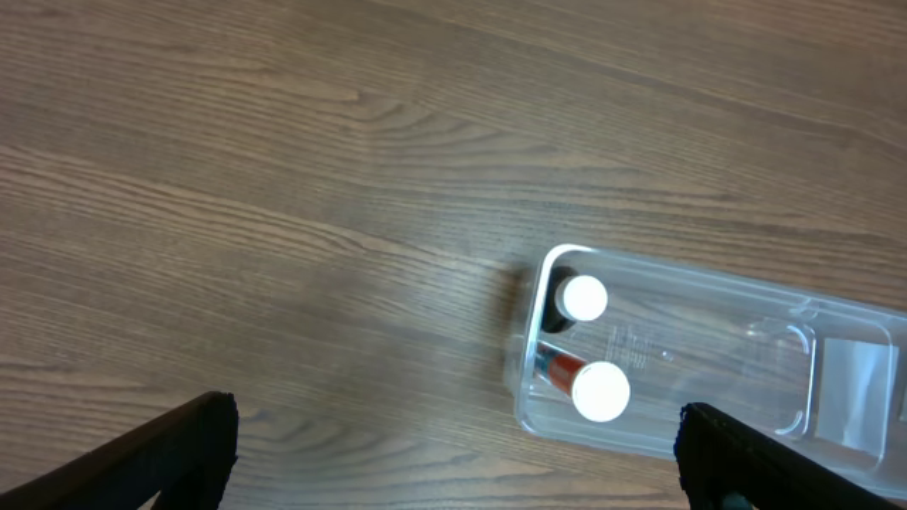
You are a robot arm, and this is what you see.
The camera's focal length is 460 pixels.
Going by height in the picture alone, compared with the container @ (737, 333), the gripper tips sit lower.
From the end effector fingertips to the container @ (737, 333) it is 43.1 centimeters.
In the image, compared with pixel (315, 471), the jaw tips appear higher.
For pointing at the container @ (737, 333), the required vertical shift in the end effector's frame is down.
